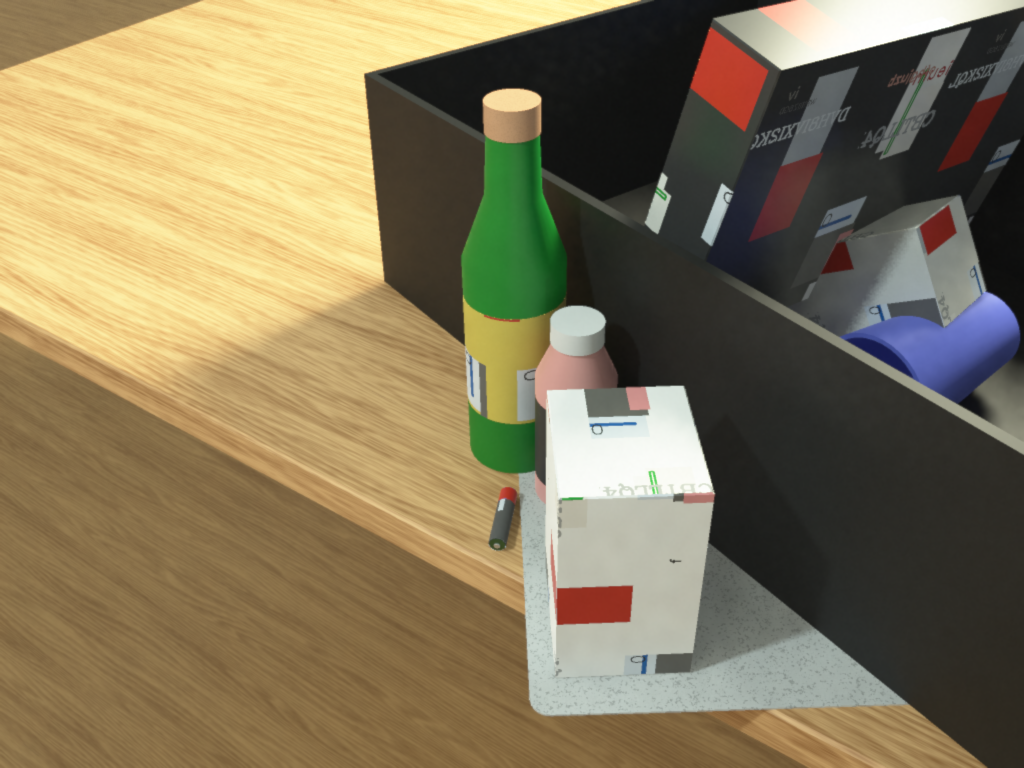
the depth at the surface at 505,447, in metres?
Roughly 0.658 m.
depth of the surface at 198,755 relative to the box @ 899,270, how much more
(Unit: metres)
Roughly 0.750 m.
Please estimate how far the box @ 899,270 lies from the battery @ 502,519. (Unit: metres)
Roughly 0.289 m.
As seen in the photo, which lies farther from the camera: the battery @ 502,519 or the surface at 23,56?
The surface at 23,56.
Check if the surface at 486,364 is closer to camera than the surface at 35,417.
Yes.
What's the depth to the surface at 811,272, in metres?
Roughly 0.695 m.
How far does the surface at 957,197 lie from the point of view of this shot, in metres?
Roughly 0.678 m.
Estimate how far the surface at 811,272 lies from the surface at 486,364 in the physical scene. (Unit: metres)
Roughly 0.228 m.
